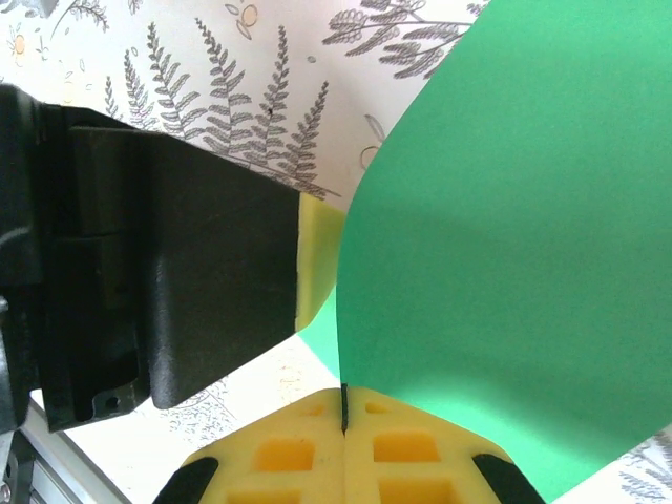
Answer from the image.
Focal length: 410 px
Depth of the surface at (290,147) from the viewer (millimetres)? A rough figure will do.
Approx. 144mm
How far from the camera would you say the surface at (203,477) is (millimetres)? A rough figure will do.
Approx. 57mm
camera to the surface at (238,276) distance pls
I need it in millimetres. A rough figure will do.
Approx. 90mm
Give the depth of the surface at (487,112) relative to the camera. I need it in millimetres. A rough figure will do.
Approx. 107mm
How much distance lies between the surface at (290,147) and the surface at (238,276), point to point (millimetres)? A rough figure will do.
Approx. 69mm
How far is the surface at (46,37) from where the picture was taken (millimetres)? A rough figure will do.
Approx. 218mm
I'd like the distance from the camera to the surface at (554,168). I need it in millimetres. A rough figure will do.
Approx. 101mm
